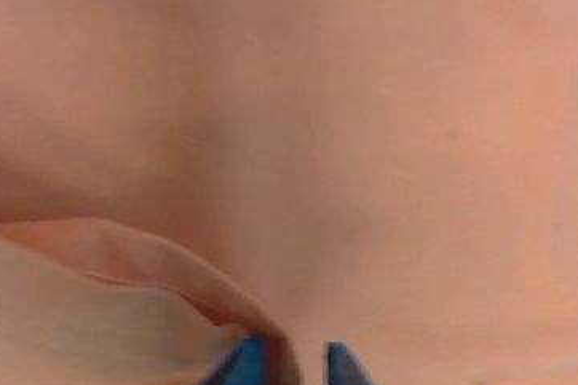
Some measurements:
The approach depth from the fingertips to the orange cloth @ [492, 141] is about 72 mm.
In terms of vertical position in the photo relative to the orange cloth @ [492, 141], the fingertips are further down.
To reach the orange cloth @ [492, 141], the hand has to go right.
